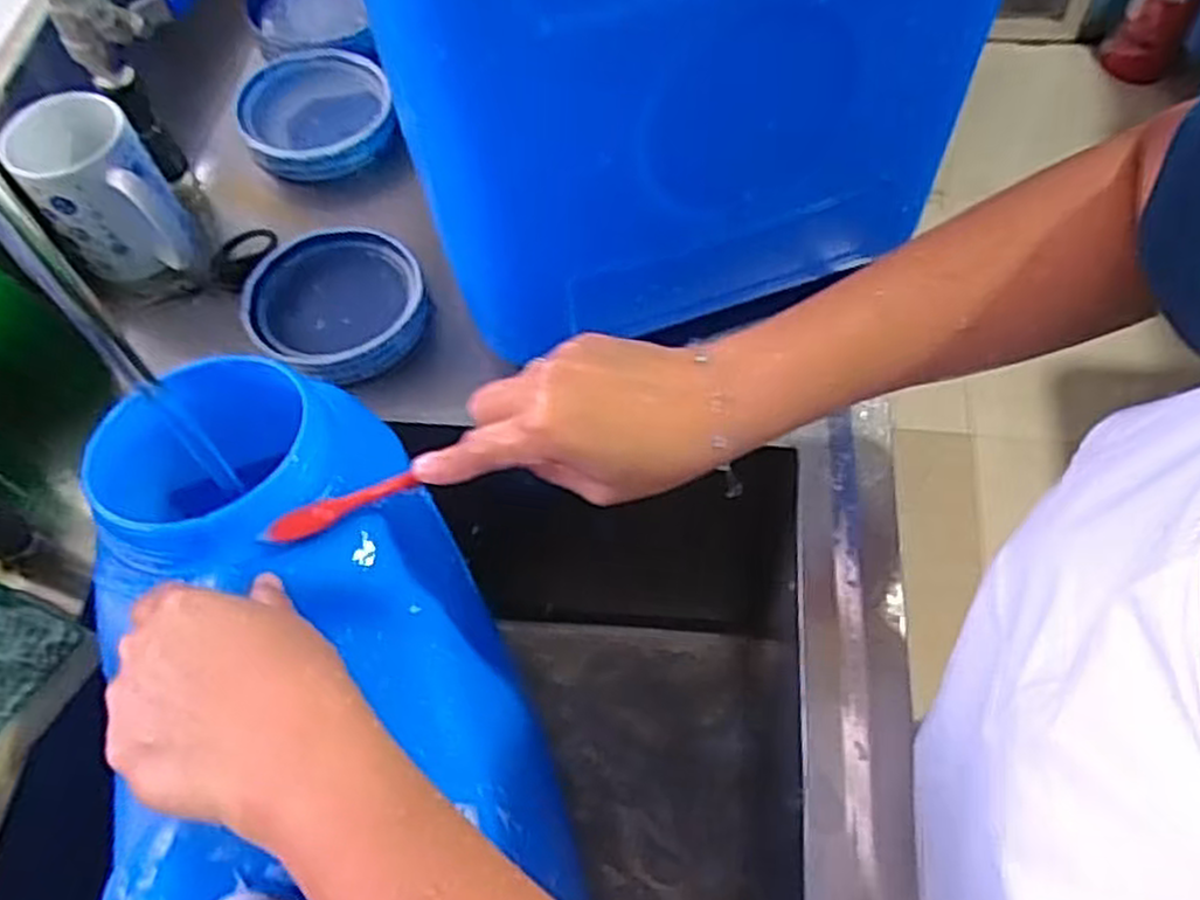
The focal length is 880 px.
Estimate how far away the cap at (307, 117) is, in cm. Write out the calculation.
Edge pixels: (235, 116), (396, 116)
Actual size ~ 12.7 cm
Apparent size = 396 - 235 = 161 px
Depth = focal length * actual size / apparent size = 880 * 12.7 / 161 = 69.4 cm
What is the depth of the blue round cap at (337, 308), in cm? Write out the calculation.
Edge pixels: (240, 308), (434, 308)
Actual size ~ 13.3 cm
Apparent size = 434 - 240 = 194 px
Depth = focal length * actual size / apparent size = 880 * 13.3 / 194 = 60.3 cm
